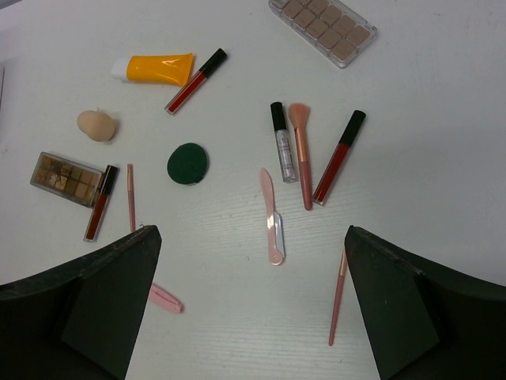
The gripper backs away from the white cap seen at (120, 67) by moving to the right.
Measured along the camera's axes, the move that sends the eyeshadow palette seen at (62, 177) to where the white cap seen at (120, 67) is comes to 9 centimeters right, 15 centimeters up and 2 centimeters back.
